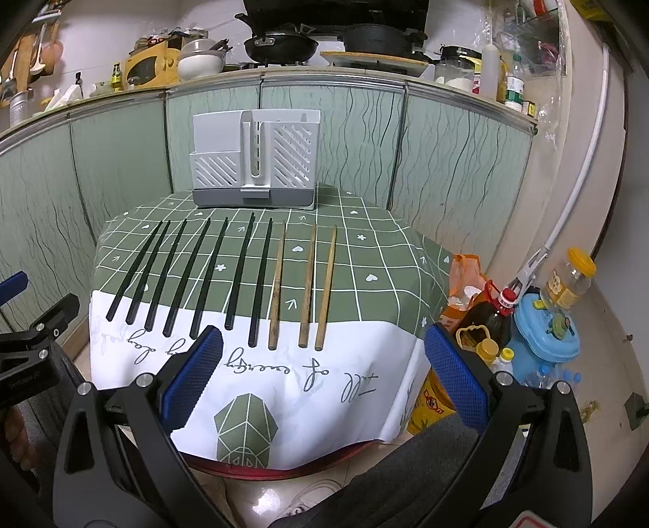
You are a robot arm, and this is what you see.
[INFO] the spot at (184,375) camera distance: 7 centimeters
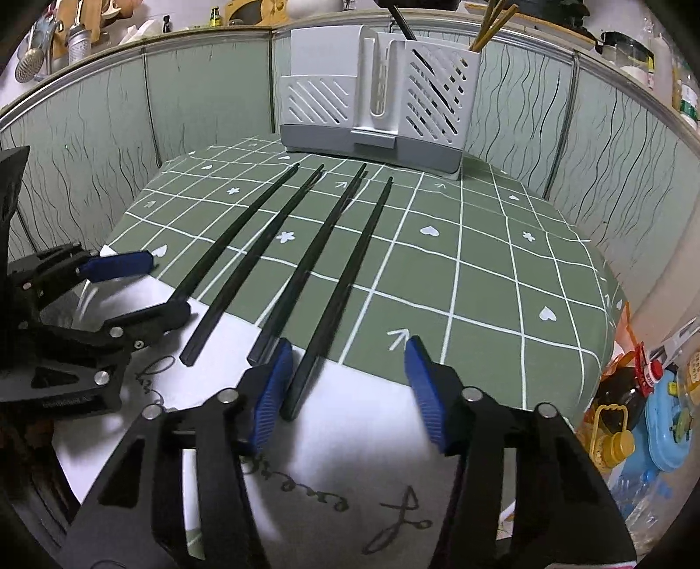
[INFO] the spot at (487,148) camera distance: 51 centimeters
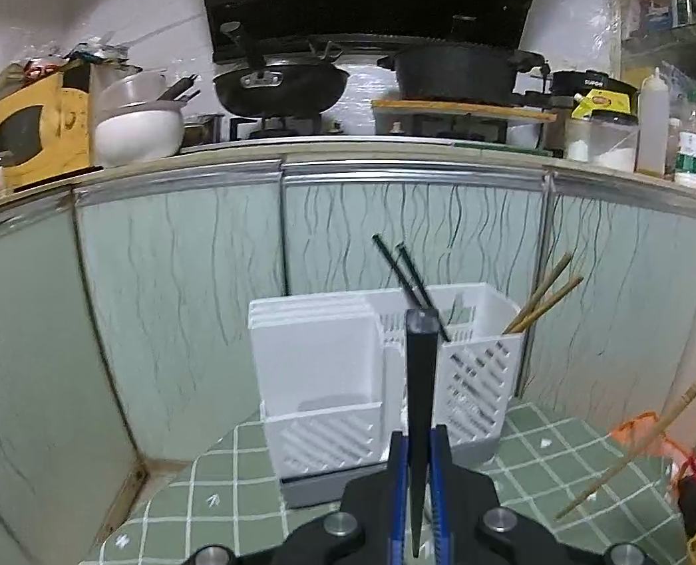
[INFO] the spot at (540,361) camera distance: 72 centimeters
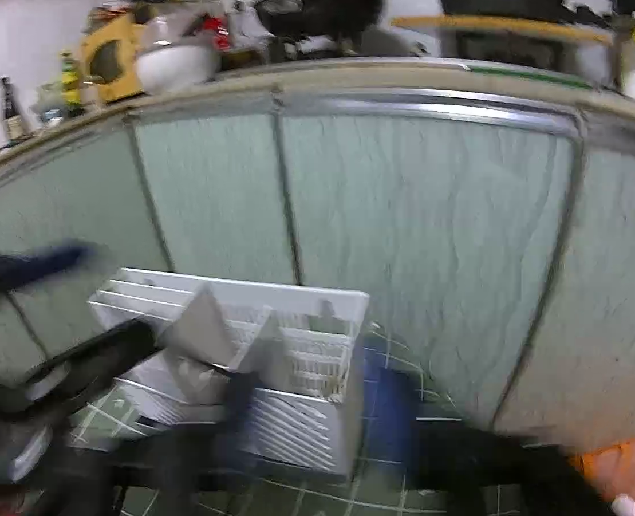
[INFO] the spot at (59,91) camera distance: 90 centimeters
